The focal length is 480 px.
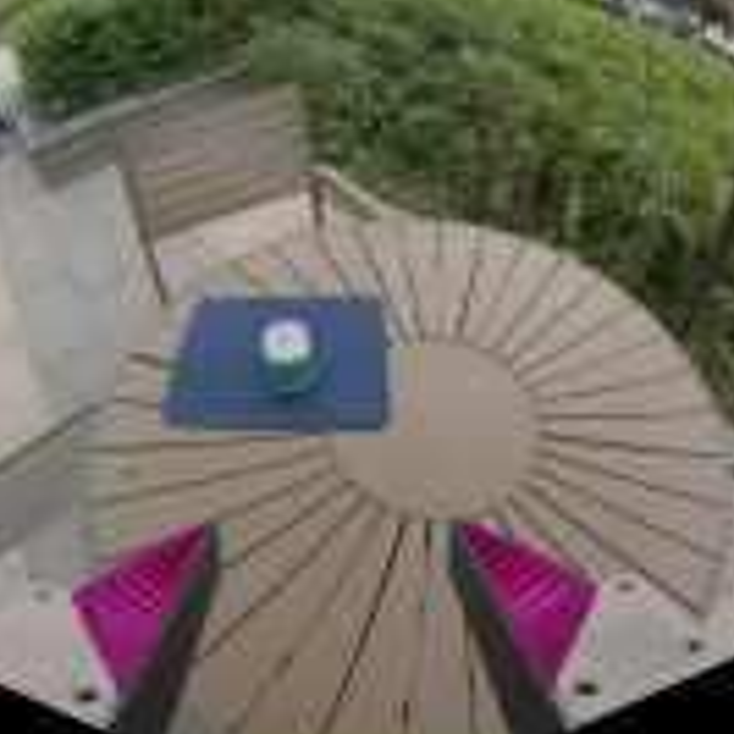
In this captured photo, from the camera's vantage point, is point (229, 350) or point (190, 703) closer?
point (190, 703)

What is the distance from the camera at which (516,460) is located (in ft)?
1.62

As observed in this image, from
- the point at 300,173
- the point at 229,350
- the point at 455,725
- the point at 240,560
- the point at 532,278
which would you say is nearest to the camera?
the point at 455,725

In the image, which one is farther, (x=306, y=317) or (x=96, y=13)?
(x=96, y=13)

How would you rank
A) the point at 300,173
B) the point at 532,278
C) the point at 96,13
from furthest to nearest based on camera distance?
the point at 96,13 > the point at 300,173 > the point at 532,278

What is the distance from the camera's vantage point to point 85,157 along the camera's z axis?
2.38m

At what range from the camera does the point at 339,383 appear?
55.2cm

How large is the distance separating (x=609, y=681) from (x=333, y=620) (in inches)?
14.44

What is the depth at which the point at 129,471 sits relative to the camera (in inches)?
18.43

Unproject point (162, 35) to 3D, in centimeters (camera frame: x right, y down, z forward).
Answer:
(-132.9, -219.8, 243.3)

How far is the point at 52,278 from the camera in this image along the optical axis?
1.81m

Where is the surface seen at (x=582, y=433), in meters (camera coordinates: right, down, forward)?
(0.248, 0.077, 0.514)

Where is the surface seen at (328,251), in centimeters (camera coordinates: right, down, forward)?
(-5.8, -17.8, 72.5)

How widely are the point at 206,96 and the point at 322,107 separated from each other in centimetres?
104.7

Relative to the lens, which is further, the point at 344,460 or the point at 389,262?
the point at 389,262

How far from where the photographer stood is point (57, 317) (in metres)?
1.65

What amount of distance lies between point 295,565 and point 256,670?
0.354ft

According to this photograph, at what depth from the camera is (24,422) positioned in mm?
1325

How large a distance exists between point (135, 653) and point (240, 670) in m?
0.34

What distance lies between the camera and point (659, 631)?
74 mm

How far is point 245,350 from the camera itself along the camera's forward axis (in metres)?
0.58

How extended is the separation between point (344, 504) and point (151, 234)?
33.91 inches

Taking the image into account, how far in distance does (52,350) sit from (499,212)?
1852 millimetres
